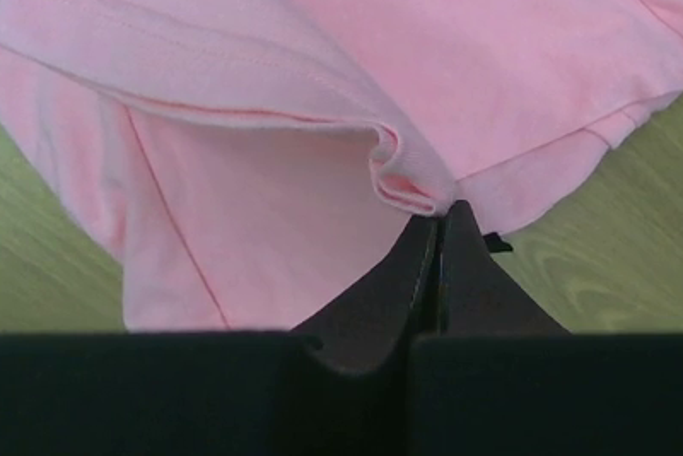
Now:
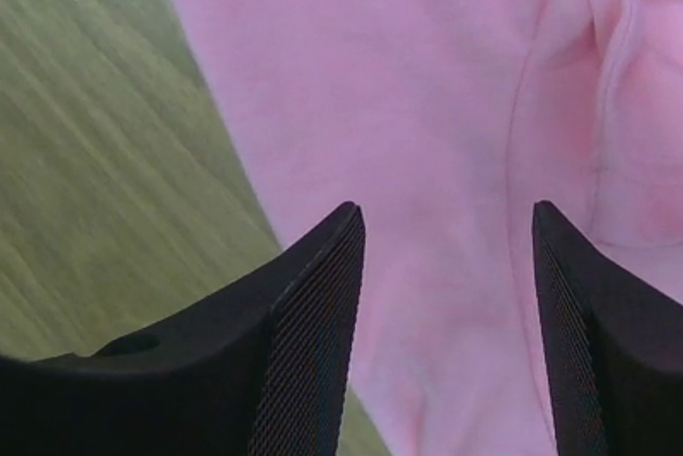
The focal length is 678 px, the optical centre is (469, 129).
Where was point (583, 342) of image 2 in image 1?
on the gripper
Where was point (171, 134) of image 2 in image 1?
out of view
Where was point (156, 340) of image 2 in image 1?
on the gripper
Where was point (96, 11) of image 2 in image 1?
out of view
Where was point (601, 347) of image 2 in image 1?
on the gripper
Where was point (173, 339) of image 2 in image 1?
on the gripper
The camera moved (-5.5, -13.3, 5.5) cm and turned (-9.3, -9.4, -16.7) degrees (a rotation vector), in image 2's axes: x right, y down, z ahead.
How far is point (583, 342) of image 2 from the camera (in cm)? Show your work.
Match in image 1: it moves with the camera, so can't triangulate
Depth ≈ 8.5 cm
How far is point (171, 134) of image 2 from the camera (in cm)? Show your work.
Match in image 1: out of view, so can't triangulate
Depth ≈ 20.3 cm
